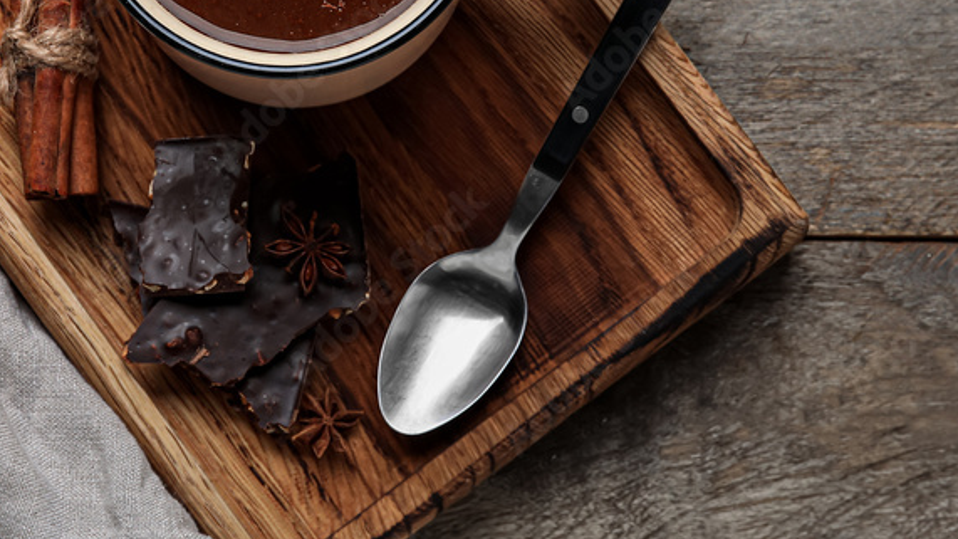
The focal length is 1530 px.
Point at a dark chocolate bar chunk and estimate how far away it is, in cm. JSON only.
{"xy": [272, 282], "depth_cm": 37.5}
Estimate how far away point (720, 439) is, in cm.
41.1
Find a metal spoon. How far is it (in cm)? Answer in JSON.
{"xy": [487, 282], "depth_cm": 38.2}
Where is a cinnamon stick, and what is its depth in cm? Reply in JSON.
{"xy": [51, 19], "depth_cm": 38.0}
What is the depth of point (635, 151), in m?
0.39
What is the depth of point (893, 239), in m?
0.42
